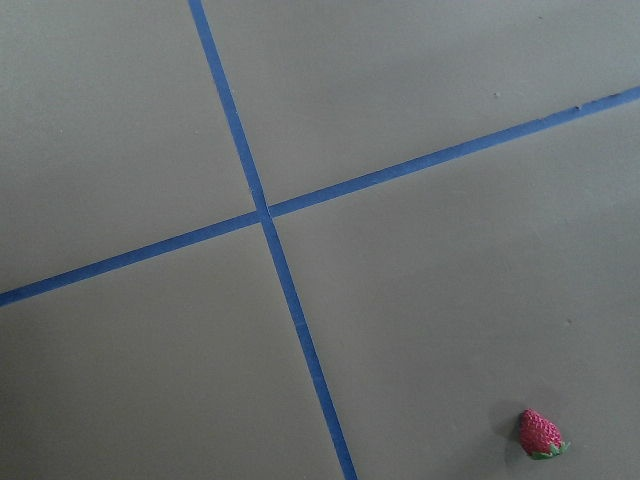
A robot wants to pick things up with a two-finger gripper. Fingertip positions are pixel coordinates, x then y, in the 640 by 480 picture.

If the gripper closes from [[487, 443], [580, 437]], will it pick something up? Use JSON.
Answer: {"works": true}

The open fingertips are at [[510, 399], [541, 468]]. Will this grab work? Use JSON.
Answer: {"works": true}

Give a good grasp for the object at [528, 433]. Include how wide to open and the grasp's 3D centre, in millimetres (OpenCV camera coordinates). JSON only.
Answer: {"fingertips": [[509, 455], [552, 406]], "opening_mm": 52, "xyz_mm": [167, 150, 368]}

